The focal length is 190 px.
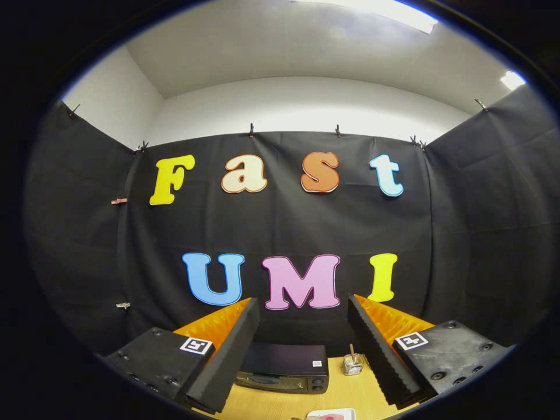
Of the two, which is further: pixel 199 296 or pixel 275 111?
pixel 275 111

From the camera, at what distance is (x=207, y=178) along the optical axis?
0.904 meters

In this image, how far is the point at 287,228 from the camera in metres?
0.816

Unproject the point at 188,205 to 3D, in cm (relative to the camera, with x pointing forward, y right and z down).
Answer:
(88.1, -46.9, -2.7)

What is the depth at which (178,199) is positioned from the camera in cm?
89.4

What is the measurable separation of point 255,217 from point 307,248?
278 mm

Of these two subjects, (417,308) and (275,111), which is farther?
(275,111)

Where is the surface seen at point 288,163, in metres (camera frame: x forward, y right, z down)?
(0.893, 0.037, -0.259)

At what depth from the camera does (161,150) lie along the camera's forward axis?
988 mm

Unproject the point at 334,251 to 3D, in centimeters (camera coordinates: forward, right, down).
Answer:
(77.6, 23.4, 20.9)

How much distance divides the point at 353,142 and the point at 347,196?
1.191 feet

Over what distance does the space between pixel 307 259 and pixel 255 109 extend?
3.689 ft

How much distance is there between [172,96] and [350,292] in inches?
92.96

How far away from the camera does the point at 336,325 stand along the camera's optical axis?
0.684 metres

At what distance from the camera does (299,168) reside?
87.9cm

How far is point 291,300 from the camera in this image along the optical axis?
2.420ft

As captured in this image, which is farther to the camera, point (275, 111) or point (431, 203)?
point (275, 111)

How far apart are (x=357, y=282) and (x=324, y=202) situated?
448 millimetres

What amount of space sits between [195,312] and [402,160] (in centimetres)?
146.0

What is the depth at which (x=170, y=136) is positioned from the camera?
3.767 feet

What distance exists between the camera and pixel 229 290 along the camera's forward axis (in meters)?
0.770
